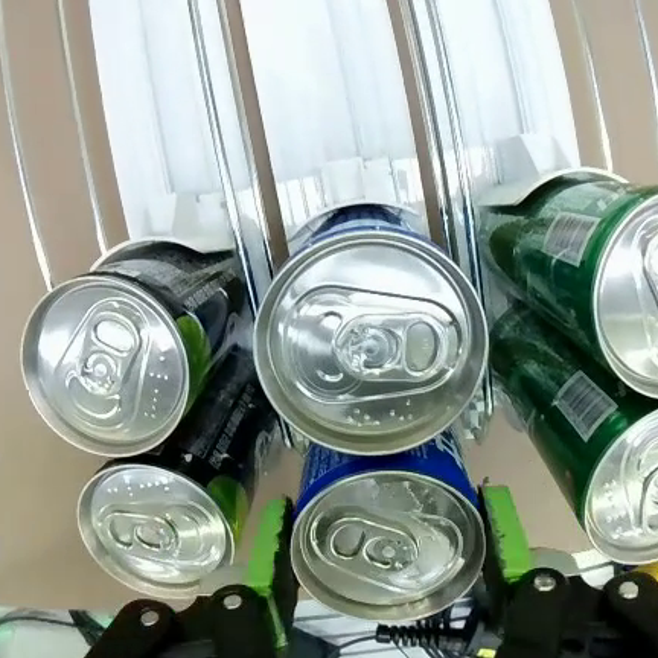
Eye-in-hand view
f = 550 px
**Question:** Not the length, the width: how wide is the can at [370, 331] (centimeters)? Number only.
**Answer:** 5.0

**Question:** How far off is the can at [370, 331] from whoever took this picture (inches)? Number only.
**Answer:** 4.6

